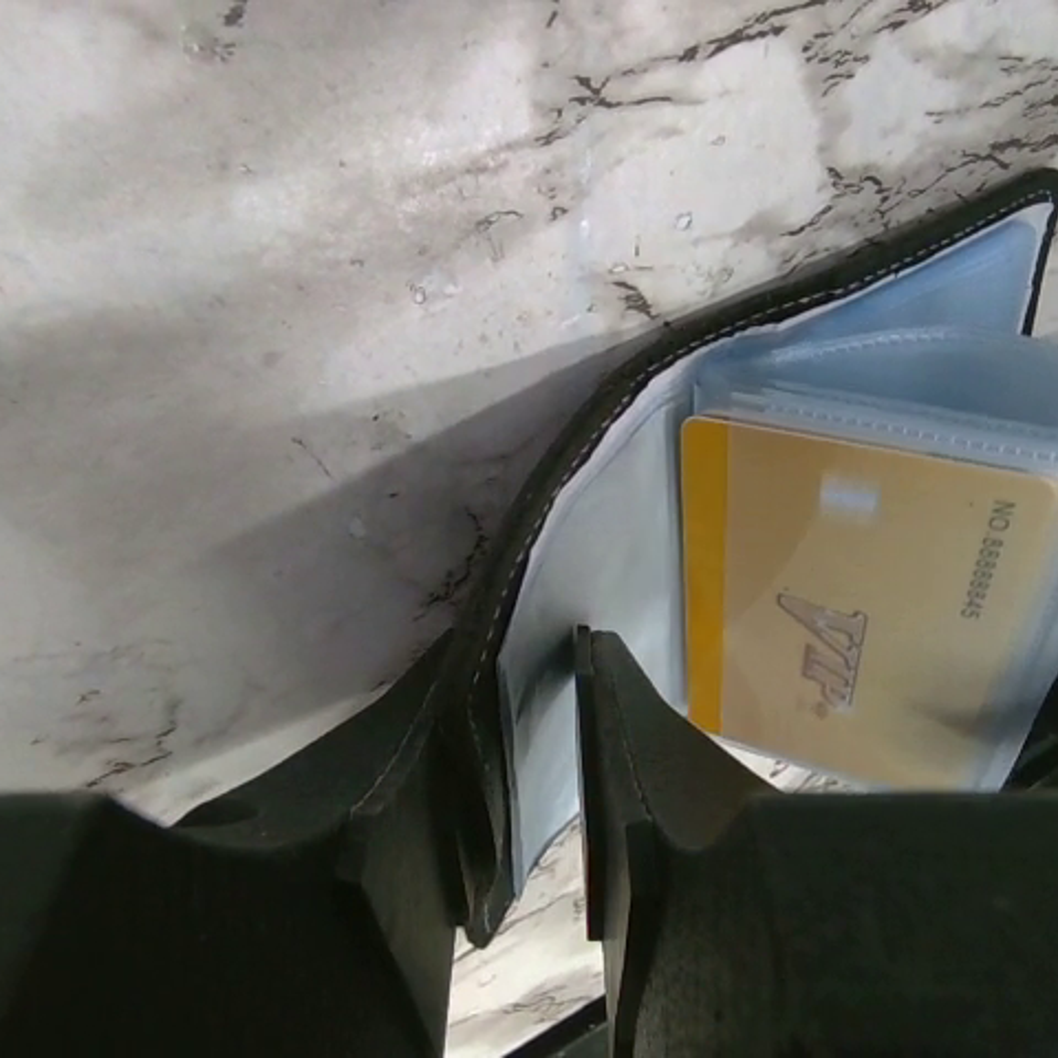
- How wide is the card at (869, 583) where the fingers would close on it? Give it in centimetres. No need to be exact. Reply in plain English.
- 6cm, roughly.
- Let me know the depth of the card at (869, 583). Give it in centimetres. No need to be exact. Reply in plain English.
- Its depth is about 14cm.
